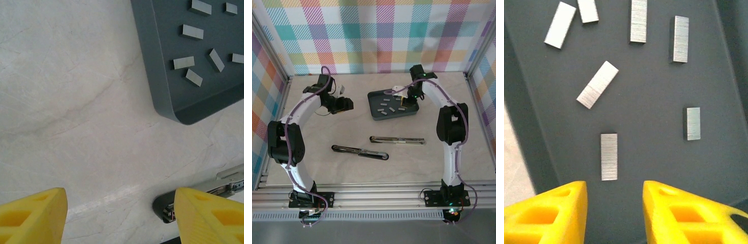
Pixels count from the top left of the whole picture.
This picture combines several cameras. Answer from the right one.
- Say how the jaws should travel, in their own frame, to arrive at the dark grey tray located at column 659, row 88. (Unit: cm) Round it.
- right: 4 centimeters / up: 1 centimeter / forward: 10 centimeters
